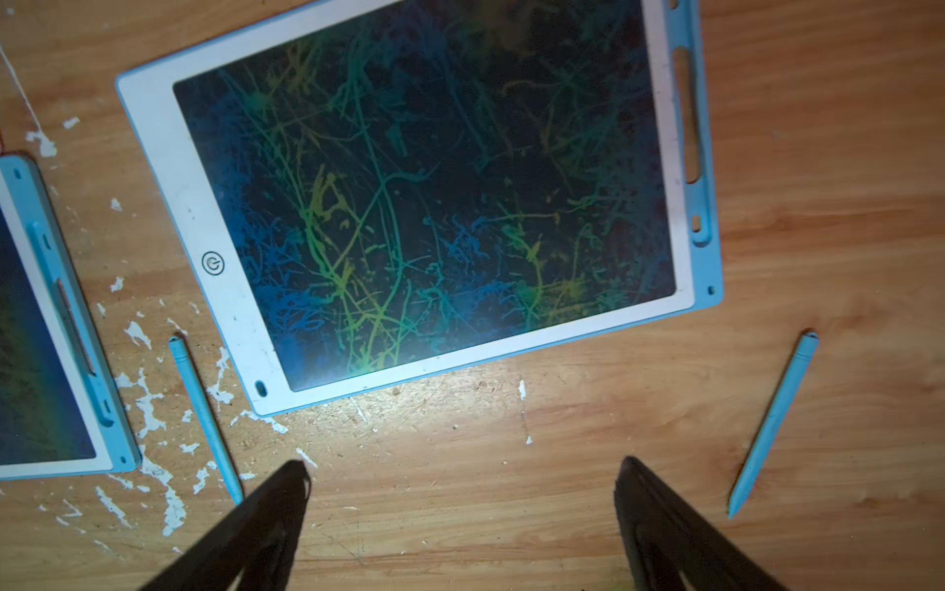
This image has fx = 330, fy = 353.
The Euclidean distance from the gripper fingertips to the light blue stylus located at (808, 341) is 21.3 cm.
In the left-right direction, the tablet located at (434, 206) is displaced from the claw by 1.7 cm left.
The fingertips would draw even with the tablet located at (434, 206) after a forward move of 11.7 cm.
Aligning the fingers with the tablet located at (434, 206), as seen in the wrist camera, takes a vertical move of 4.6 cm up.
